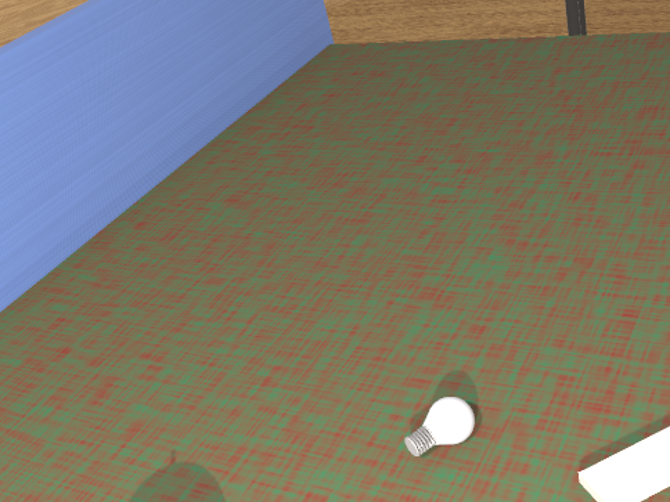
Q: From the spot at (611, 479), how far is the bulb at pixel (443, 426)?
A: ~10.3 cm
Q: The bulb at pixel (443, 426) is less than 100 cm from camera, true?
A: yes
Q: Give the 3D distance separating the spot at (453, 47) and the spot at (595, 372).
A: ~66.1 cm
